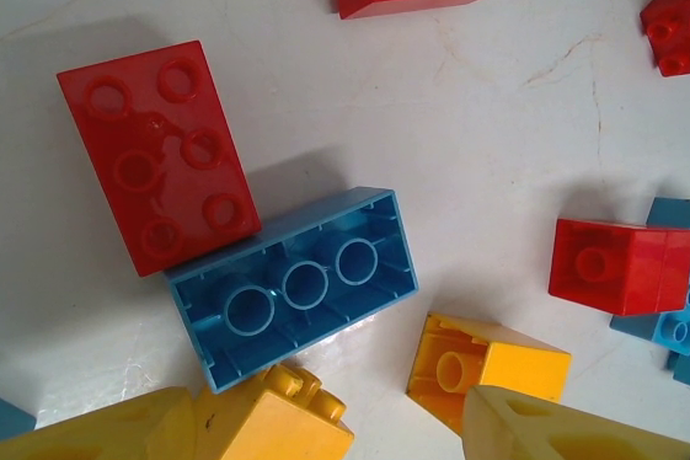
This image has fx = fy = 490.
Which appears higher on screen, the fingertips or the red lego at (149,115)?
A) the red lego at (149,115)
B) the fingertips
A)
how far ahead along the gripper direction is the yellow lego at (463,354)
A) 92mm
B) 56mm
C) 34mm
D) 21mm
B)
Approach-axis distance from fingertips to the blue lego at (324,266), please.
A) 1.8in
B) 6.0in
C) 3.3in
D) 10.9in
A)
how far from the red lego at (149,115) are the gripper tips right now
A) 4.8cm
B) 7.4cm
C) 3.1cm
B)
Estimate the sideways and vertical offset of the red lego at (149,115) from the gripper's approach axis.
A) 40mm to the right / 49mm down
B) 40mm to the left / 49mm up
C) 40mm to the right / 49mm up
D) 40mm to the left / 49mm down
B)
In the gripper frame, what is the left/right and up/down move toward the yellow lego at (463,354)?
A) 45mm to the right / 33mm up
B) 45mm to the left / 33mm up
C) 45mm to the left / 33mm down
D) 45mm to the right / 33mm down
D)
